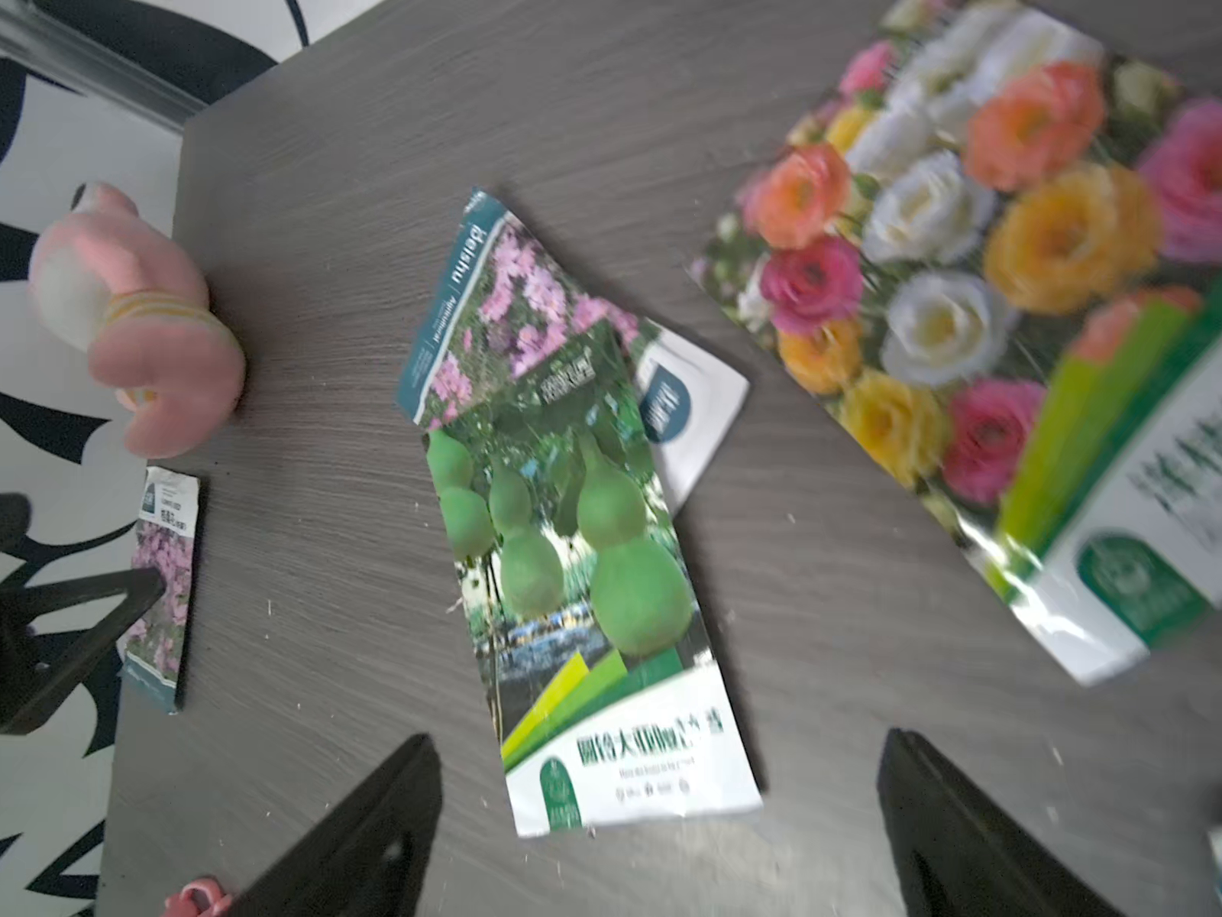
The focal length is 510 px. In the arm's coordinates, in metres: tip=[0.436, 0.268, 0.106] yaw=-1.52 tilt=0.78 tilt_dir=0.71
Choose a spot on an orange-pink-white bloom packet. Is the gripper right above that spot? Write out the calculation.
Orange-pink-white bloom packet: at (1036, 319)
Spot straight below the gripper: (811, 661)
Error right in the image ≈ 0.067 m
Error up in the image ≈ 0.094 m
Image right, in the arm's axes = (cos(yaw), sin(yaw)) = (cos(-1.52), sin(-1.52)) = (0.051, -0.999)
Image up, in the arm's axes = (-sin(yaw), cos(yaw)) = (0.999, 0.051)
Move = error right × image right + error up × image up = 0.067 × (0.051, -0.999) + 0.094 × (0.999, 0.051) = (0.097, -0.062) m
Goal = tip + move = (0.436, 0.268) + (0.097, -0.062) = (0.533, 0.206) m
Length of the move = √(0.097² + (-0.062)²) = 0.115 m
Lined up (within 0.02 m)? 0.115 ≥ 0.02, so no
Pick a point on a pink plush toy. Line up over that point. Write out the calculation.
Pink plush toy: at (138, 319)
Spot straight below the gripper: (811, 661)
Error right in the image ≈ -0.391 m
Error up in the image ≈ 0.160 m
Image right, in the arm's axes = (cos(yaw), sin(yaw)) = (cos(-1.52), sin(-1.52)) = (0.051, -0.999)
Image up, in the arm's axes = (-sin(yaw), cos(yaw)) = (0.999, 0.051)
Move = error right × image right + error up × image up = -0.391 × (0.051, -0.999) + 0.160 × (0.999, 0.051) = (0.140, 0.399) m
Goal = tip + move = (0.436, 0.268) + (0.140, 0.399) = (0.576, 0.667) m
Length of the move = √(0.140² + 0.399²) = 0.423 m
Lined up before moving (within 0.02 m)? 0.423 ≥ 0.02, so no
